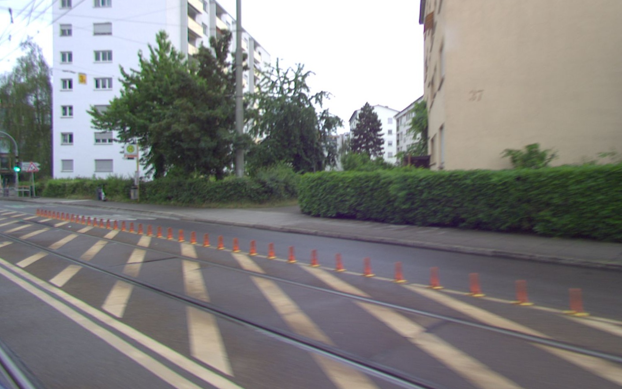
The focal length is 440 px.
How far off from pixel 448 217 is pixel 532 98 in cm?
426

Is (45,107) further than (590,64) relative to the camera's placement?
Yes

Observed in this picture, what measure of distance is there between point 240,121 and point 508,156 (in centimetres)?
1463

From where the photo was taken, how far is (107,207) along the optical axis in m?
26.4

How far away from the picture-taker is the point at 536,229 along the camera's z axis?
10663 mm

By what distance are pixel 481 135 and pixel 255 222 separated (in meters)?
8.11

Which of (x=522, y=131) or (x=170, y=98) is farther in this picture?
(x=170, y=98)

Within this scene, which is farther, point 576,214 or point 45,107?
point 45,107

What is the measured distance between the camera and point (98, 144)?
157 feet

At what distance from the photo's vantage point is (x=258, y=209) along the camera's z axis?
2224 cm

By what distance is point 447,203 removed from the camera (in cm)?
1175

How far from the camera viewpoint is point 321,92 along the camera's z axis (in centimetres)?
3257

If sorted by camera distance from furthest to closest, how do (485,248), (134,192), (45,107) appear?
(45,107) → (134,192) → (485,248)

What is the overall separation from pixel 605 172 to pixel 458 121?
451 cm

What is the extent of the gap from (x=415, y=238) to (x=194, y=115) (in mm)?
14657

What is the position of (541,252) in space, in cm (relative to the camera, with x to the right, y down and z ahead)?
(439, 109, 813)

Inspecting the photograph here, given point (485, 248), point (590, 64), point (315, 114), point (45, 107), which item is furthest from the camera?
point (45, 107)

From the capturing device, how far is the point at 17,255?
955 cm

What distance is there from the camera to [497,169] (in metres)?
12.5

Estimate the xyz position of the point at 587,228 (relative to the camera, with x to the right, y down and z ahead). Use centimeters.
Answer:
(605, 74, 922)

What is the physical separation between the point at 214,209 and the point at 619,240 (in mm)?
17101

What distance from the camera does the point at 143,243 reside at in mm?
11011

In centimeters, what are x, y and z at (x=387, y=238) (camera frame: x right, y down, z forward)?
(190, 106, 1083)
